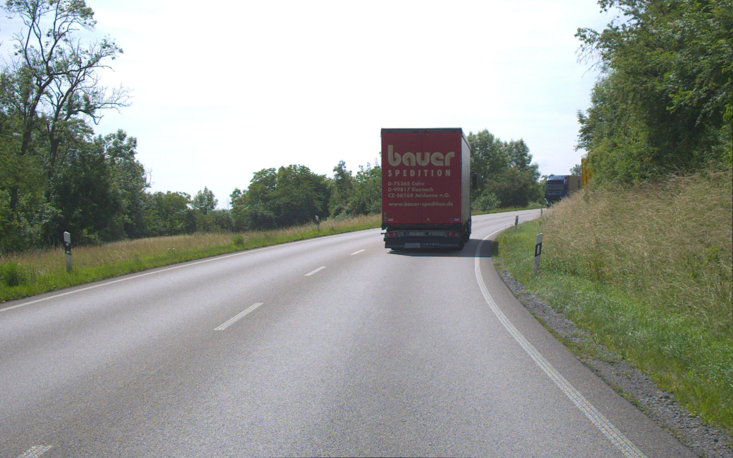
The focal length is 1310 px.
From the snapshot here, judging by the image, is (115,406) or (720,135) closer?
(115,406)

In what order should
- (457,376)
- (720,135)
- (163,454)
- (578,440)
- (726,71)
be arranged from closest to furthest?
(163,454) → (578,440) → (457,376) → (726,71) → (720,135)

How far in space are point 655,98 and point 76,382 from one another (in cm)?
2726

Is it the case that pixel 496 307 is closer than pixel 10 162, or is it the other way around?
pixel 496 307

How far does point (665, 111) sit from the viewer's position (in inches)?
1393

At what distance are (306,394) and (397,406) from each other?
39.2 inches

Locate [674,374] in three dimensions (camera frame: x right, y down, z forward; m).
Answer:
(2.83, 1.36, 11.93)

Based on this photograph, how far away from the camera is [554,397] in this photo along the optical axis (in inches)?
418

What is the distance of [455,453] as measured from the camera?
8099 millimetres

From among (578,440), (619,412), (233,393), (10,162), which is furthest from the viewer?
(10,162)

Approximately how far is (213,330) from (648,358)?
5317 millimetres

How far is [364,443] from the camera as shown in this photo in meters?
8.44

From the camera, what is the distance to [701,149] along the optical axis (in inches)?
1349

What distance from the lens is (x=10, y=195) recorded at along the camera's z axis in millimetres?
76436

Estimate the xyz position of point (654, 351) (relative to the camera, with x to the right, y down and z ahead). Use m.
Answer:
(2.95, 1.28, 13.28)

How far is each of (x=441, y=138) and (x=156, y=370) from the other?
2894cm

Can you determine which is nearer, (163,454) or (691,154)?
(163,454)

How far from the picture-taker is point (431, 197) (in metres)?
40.5

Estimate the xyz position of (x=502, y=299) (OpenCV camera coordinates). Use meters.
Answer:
(2.26, 1.21, 21.27)

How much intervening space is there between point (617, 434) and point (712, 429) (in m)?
0.78

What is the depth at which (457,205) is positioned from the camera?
40.4m

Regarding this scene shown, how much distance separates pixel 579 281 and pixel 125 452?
53.2 ft

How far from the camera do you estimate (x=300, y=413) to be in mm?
9727
